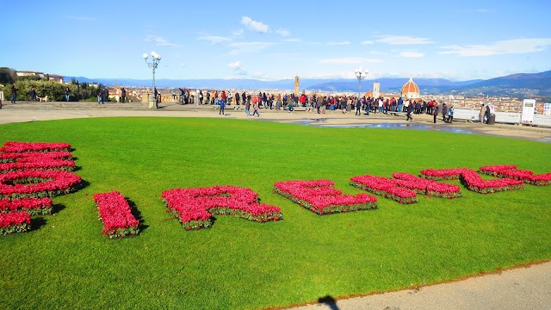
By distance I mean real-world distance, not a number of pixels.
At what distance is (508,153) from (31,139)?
19021 millimetres

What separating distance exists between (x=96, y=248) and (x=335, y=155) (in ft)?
35.8

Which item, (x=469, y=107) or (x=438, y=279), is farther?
(x=469, y=107)

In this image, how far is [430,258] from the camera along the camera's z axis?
25.1ft

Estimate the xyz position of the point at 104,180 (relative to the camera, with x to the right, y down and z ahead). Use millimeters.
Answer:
(-4279, 636, 11445)

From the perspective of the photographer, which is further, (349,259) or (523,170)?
(523,170)

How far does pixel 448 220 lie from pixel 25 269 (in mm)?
7899

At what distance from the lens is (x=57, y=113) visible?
97.4ft

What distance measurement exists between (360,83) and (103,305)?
48884 mm

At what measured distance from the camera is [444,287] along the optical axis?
267 inches

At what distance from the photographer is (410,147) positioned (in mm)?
19922

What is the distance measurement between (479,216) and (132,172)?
875cm

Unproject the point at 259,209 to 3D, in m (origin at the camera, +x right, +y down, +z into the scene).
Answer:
(-0.32, 1.08, 9.06)

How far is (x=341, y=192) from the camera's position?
11.3 m

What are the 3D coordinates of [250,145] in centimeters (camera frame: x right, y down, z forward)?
(-101, -36, 1817)

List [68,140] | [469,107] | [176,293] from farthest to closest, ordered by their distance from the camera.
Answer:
[469,107], [68,140], [176,293]

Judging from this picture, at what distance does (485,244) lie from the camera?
8.41 meters

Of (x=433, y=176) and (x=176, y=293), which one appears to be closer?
(x=176, y=293)

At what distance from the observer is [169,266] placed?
22.5 feet

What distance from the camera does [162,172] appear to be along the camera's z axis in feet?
41.2

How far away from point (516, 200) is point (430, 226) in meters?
3.90

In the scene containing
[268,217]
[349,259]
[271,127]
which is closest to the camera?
[349,259]

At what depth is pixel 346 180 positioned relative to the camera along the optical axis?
12.8 metres
